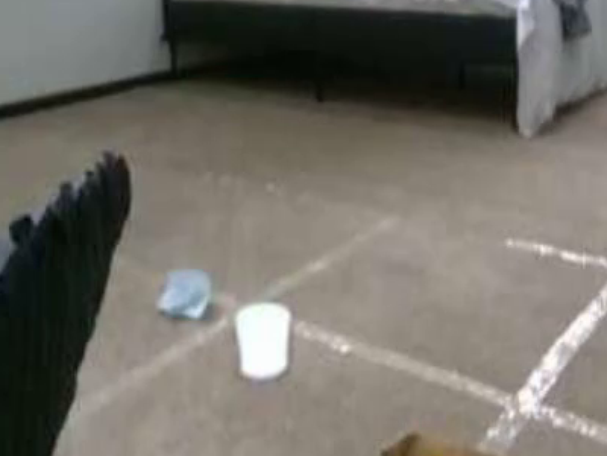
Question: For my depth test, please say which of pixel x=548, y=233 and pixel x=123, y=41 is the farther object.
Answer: pixel x=123, y=41

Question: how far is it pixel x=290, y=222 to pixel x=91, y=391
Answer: 0.81 m

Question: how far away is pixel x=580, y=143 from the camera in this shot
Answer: 2.59 m

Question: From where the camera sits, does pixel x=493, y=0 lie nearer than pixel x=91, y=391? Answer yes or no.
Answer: no

